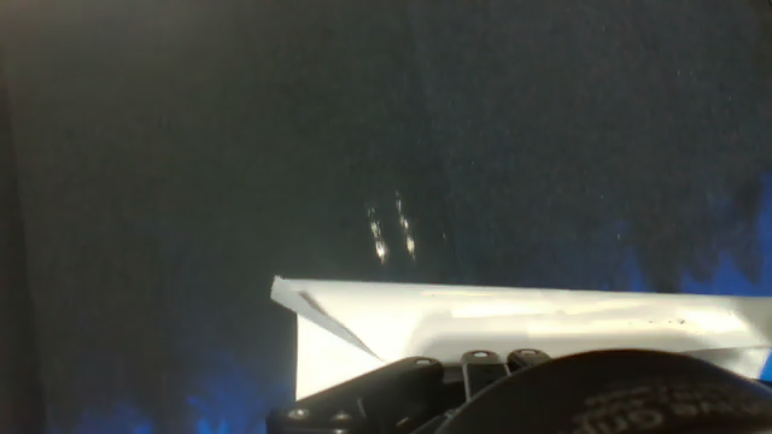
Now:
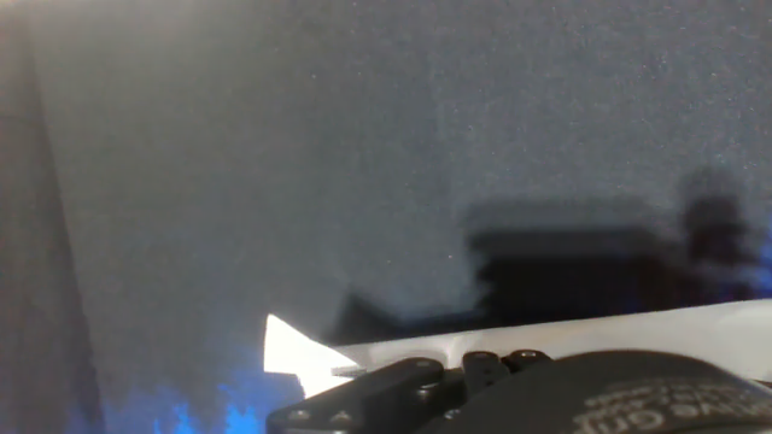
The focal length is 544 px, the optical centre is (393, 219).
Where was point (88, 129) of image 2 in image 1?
[57, 119]
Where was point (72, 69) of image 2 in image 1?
[46, 60]
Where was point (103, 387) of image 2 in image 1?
[49, 405]
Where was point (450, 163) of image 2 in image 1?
[440, 144]
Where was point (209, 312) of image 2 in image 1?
[178, 312]
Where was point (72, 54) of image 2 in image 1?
[47, 46]
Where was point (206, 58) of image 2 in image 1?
[189, 47]
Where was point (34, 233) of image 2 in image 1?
out of view
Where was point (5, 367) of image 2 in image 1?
out of view
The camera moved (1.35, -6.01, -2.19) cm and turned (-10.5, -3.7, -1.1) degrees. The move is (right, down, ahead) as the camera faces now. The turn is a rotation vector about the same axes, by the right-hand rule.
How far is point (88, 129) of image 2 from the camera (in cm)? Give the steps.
In image 1: (57, 119)
Lens distortion: small
With the camera's turn undone = (57, 119) rotated by (10.5, 3.7, 1.1) degrees = (91, 11)
Shift in y = 11 − 129 = -118 px
Pixels from centre = 11 − 219 = -208 px
Depth = (focal length × move down − pixels from centre × move ahead) ÷ shift = (544 × (-6.01) − (-208) × (-2.19)) ÷ (-118) = (-3269.44 − 455.52) ÷ (-118) = -3724.96 ÷ (-118) = 31.6 cm
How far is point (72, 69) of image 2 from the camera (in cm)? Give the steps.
In image 1: (46, 60)
Lens distortion: small
With the camera's turn undone = (46, 60) rotated by (10.5, 3.7, 1.1) degrees = (74, -54)
Shift in y = -54 − 69 = -123 px
Pixels from centre = -54 − 219 = -273 px
Depth = (focal length × move down − pixels from centre × move ahead) ÷ shift = (544 × (-6.01) − (-273) × (-2.19)) ÷ (-123) = (-3269.44 − 597.87) ÷ (-123) = -3867.31 ÷ (-123) = 31.4 cm
